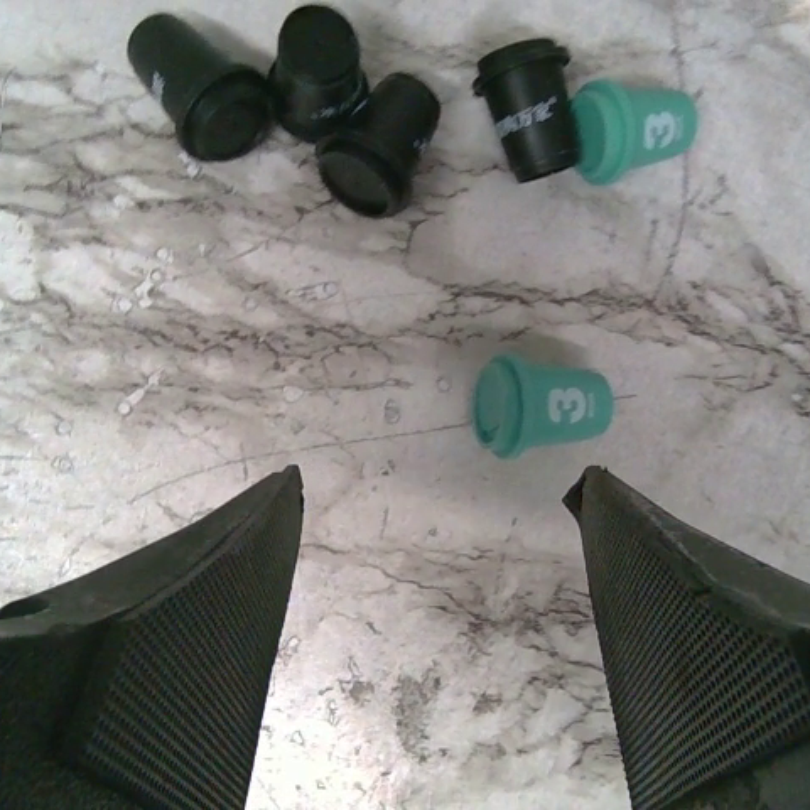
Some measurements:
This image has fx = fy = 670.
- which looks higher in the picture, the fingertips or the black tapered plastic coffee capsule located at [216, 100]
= the black tapered plastic coffee capsule located at [216, 100]
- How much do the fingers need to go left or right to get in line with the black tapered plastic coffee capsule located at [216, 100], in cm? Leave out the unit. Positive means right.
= -6.9
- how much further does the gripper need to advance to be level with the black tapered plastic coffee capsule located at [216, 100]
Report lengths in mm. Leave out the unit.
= 127
